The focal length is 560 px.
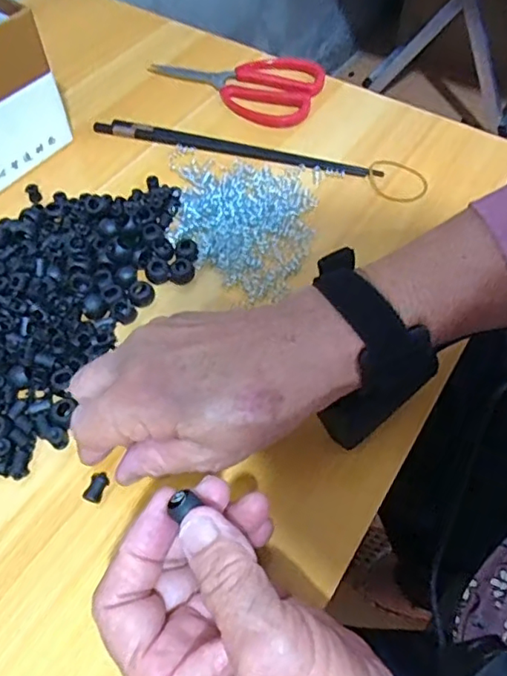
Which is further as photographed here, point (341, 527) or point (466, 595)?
point (466, 595)

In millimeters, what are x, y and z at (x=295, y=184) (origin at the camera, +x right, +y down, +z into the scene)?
(33, -123, 440)

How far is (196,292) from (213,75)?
26.4 centimetres

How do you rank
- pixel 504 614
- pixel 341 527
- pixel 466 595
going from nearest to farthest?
pixel 341 527, pixel 504 614, pixel 466 595

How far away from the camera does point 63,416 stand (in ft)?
1.061

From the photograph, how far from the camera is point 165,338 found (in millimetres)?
257

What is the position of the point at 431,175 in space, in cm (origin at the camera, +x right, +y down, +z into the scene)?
(14.7, -13.4, 45.1)

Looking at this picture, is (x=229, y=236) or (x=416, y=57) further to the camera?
(x=416, y=57)

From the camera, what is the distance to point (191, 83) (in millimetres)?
527

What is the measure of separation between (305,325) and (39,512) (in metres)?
0.177

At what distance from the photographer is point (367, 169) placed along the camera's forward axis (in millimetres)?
452

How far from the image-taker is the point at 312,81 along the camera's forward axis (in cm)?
52.0

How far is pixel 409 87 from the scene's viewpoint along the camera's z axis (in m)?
1.365

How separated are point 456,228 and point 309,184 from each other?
0.195 m

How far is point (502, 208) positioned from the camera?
0.873ft

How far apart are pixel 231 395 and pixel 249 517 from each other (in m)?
0.055

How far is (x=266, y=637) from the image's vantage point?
0.630 ft

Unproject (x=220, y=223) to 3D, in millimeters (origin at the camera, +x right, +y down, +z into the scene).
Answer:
(-23, -83, 398)

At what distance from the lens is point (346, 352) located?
25.3 cm

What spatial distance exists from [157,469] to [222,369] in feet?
0.234

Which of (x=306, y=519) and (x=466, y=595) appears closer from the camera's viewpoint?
(x=306, y=519)

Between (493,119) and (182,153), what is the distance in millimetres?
1076

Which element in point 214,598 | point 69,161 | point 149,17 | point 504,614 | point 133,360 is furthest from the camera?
point 149,17
